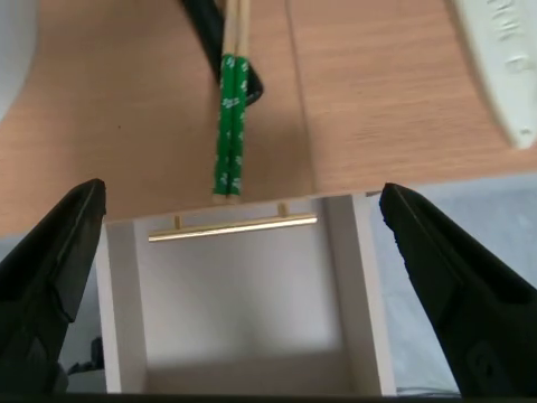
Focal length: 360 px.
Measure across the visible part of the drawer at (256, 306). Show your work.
True span ≈ 36.4 cm
Opposite edges: (102, 323), (380, 294)
Apparent span = √((380 - 102)² + (323 - 294)²) = 280 px
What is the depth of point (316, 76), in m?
0.208
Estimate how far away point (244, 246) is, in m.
0.617
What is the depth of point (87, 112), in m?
0.210
